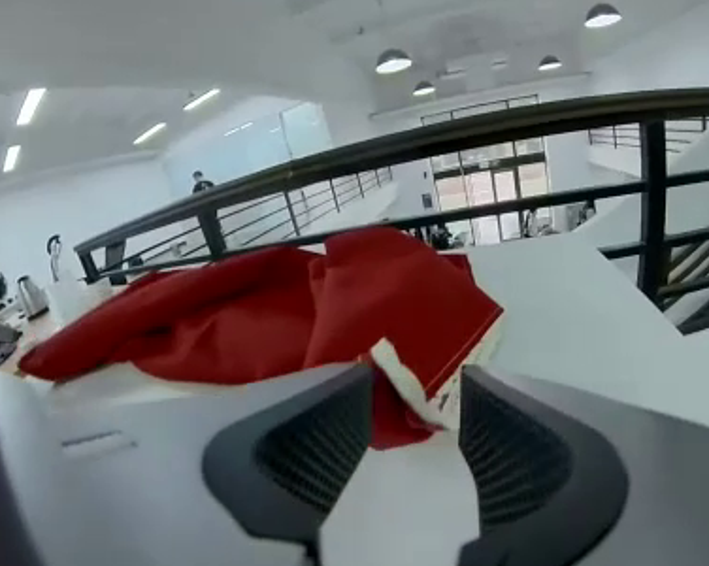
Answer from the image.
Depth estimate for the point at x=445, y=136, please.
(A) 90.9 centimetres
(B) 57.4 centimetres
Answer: (B) 57.4 centimetres
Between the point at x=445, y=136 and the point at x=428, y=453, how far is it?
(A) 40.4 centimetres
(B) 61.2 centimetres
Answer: (B) 61.2 centimetres
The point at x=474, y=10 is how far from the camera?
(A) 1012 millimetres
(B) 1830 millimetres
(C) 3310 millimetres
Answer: (C) 3310 millimetres
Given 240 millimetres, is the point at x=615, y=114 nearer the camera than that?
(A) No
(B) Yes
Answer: (A) No
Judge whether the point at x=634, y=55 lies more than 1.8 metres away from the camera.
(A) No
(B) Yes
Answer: (B) Yes
